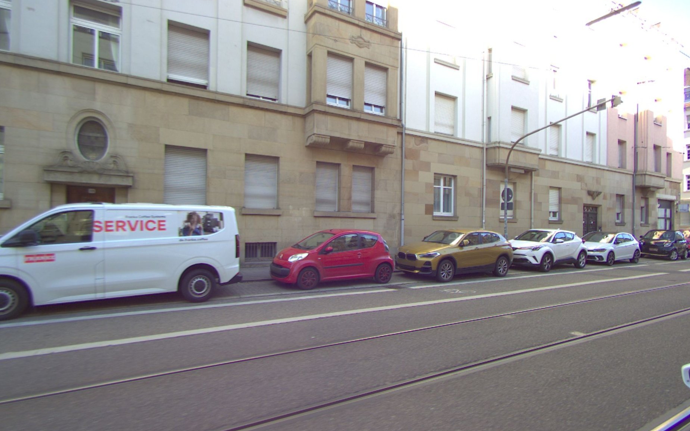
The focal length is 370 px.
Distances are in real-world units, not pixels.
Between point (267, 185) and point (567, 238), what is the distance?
11976mm

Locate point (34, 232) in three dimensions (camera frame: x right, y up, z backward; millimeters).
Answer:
(-5336, -289, -6285)

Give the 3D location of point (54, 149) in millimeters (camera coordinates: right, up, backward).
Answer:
(-7439, 1632, -9404)

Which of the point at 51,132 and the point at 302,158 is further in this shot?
the point at 302,158

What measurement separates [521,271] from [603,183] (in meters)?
16.1

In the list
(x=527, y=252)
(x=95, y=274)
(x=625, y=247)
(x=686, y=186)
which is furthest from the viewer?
(x=686, y=186)

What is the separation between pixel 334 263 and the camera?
957 centimetres

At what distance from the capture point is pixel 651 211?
27717 millimetres

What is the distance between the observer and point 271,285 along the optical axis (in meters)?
9.17

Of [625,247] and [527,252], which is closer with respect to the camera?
[527,252]

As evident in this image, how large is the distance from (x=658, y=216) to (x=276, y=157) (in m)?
31.4

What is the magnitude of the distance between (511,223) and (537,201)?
261 centimetres

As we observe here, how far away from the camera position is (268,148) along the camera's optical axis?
1248 cm

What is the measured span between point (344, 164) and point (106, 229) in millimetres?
8722

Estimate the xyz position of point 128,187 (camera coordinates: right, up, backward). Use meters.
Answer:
(-6.09, 0.77, -10.34)

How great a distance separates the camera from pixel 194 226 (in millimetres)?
7575

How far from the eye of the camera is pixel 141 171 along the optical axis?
1051 centimetres

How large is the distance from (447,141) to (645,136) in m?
18.5

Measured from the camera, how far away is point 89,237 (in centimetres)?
663

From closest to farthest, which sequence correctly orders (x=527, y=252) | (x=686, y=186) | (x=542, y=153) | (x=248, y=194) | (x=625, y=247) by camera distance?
(x=248, y=194), (x=527, y=252), (x=625, y=247), (x=542, y=153), (x=686, y=186)

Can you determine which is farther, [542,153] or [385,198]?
[542,153]

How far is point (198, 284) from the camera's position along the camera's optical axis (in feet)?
24.7

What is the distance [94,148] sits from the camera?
1022 centimetres
